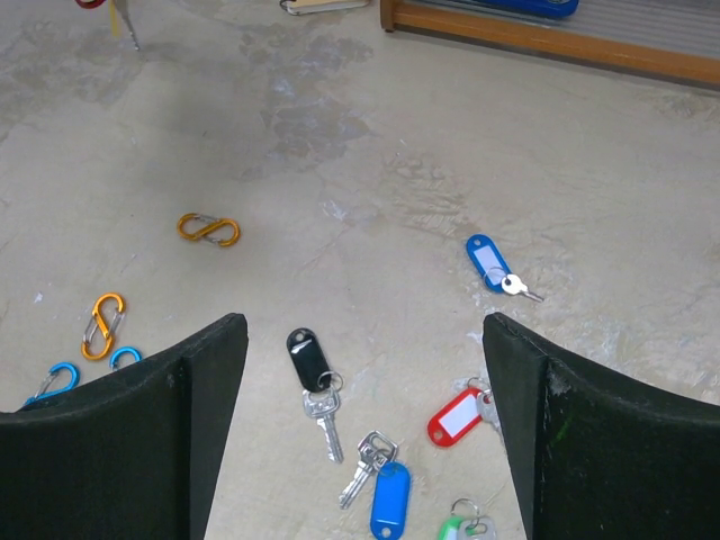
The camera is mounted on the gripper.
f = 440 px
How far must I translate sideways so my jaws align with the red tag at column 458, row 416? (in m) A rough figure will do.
It comes to 0.06 metres right.
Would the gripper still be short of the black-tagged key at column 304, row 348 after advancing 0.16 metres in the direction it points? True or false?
false
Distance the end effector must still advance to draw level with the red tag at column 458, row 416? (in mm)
31 millimetres from the fingertips.
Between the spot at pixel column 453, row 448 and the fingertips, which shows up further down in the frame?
The spot at pixel column 453, row 448 is further down in the frame.
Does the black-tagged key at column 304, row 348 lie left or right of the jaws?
left
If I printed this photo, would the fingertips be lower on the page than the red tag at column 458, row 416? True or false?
False.
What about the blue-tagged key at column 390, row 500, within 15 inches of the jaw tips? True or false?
true
